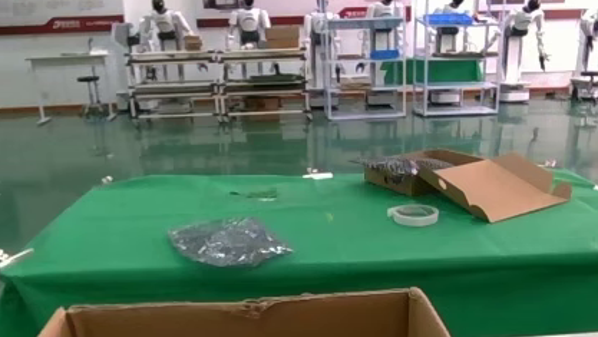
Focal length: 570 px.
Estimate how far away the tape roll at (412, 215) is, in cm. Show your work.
True size: about 9.4 cm
Edges: (387, 215), (438, 215)
Size in pixels = 438 - 387 = 51 px
Distance from the camera = focal length * true size / size in pixels = 570 * 9.4 / 51 = 105.1 cm
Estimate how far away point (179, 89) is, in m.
6.29
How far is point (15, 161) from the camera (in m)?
5.09
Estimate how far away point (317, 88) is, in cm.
656.2
